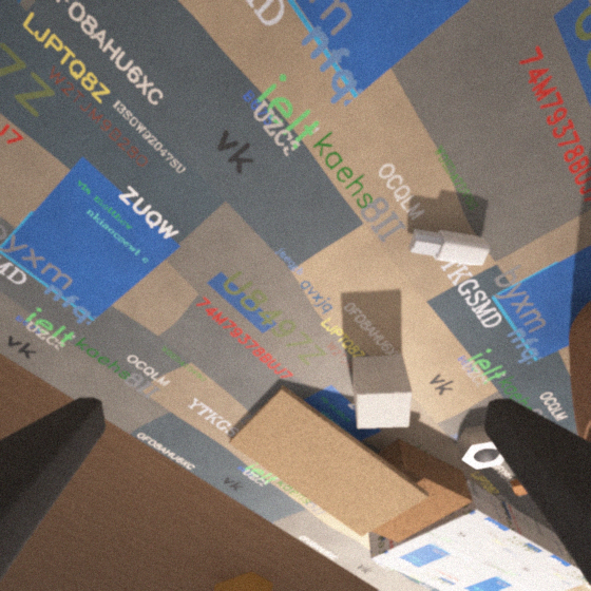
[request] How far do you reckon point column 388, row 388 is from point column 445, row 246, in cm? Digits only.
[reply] 10
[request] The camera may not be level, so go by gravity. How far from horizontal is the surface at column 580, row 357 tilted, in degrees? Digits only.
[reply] 68
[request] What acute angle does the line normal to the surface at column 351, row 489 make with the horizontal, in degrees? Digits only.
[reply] 76
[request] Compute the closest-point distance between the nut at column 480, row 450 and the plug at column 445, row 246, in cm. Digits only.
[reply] 16
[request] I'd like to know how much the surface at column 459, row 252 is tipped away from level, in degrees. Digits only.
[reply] 0
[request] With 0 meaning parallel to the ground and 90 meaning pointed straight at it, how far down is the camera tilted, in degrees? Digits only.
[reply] 56
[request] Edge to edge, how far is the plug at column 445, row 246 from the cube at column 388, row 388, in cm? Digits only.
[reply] 8
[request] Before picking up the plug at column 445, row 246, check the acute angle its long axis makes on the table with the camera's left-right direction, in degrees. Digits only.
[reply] 9
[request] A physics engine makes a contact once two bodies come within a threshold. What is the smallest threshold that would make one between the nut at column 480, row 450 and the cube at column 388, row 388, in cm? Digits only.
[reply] 7
